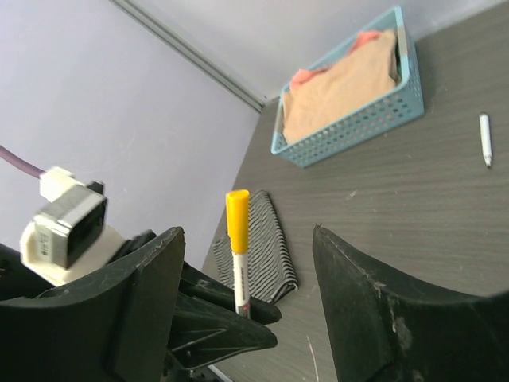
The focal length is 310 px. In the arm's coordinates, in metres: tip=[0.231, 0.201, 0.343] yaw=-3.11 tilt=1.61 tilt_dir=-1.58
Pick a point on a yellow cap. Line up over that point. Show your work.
Yellow cap: at (237, 199)
Spot straight below the gripper: (492, 365)
Offset right in the picture ≈ -0.007 m
Offset up in the picture ≈ 0.027 m
Picture right, in the arm's axes = (cos(yaw), sin(yaw)) = (cos(-3.11), sin(-3.11)) = (-1.000, -0.032)
Picture up, in the arm's axes = (-sin(yaw), cos(yaw)) = (0.032, -1.000)
Move = offset right × picture right + offset up × picture up = -0.007 × (-1.000, -0.032) + 0.027 × (0.032, -1.000) = (0.008, -0.027) m
Target = tip + move = (0.231, 0.201) + (0.008, -0.027) = (0.239, 0.174) m
Length of the move = √(0.008² + (-0.027)²) = 0.028 m
Lined up before the move (within 0.02 m)? 0.028 ≥ 0.02, so no
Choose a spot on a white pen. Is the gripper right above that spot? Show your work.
White pen: at (483, 118)
Spot straight below the gripper: (492, 365)
Offset right in the picture ≈ 0.131 m, ignoring height (the point only appears left of the landing spot because of the viewpoint)
Offset up in the picture ≈ 0.273 m
Picture right, in the arm's axes = (cos(yaw), sin(yaw)) = (cos(-3.11), sin(-3.11)) = (-1.000, -0.032)
Picture up, in the arm's axes = (-sin(yaw), cos(yaw)) = (0.032, -1.000)
Move = offset right × picture right + offset up × picture up = 0.131 × (-1.000, -0.032) + 0.273 × (0.032, -1.000) = (-0.122, -0.277) m
Target = tip + move = (0.231, 0.201) + (-0.122, -0.277) = (0.109, -0.076) m
Length of the move = √((-0.122)² + (-0.277)²) = 0.303 m
Lined up (within 0.02 m)? 0.303 ≥ 0.02, so no
